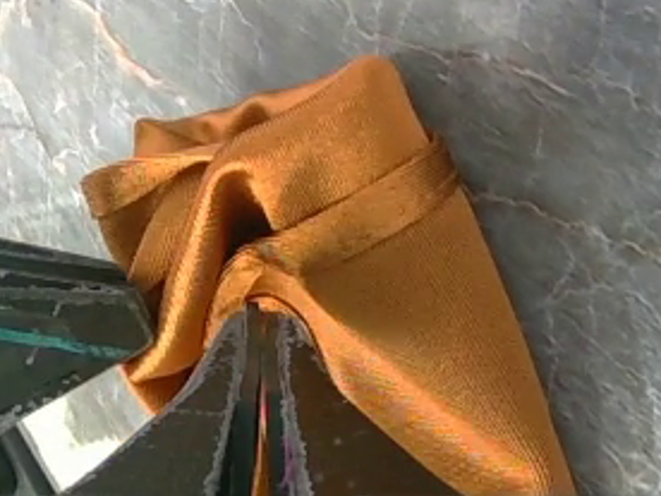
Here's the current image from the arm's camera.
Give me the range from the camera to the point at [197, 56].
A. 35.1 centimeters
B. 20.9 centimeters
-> B.
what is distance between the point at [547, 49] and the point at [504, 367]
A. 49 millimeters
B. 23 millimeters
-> A.
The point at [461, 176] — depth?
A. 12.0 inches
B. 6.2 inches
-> B.
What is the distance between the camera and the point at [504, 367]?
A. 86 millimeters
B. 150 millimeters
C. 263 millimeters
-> B.
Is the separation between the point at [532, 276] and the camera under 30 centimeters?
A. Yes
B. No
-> A.
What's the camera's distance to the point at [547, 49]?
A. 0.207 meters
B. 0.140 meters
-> B.
